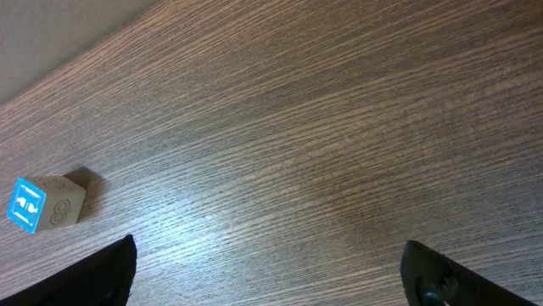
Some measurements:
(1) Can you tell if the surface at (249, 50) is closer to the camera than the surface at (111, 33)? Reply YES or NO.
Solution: YES
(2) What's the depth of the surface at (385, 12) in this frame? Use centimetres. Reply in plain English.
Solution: The camera is separated from the surface at (385, 12) by 15.5 centimetres.
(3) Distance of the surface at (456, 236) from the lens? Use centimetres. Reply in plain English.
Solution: By my estimate, the surface at (456, 236) is 13.9 centimetres from the camera.
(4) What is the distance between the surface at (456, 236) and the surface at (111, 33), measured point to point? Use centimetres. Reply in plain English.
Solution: The straight-line distance between the surface at (456, 236) and the surface at (111, 33) is 26.0 centimetres.
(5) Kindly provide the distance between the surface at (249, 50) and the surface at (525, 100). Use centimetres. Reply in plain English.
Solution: Going straight from the surface at (249, 50) to the surface at (525, 100) covers 15.0 centimetres.
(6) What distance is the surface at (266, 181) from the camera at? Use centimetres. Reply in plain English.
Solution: The image puts the surface at (266, 181) at a depth of 16.7 centimetres.
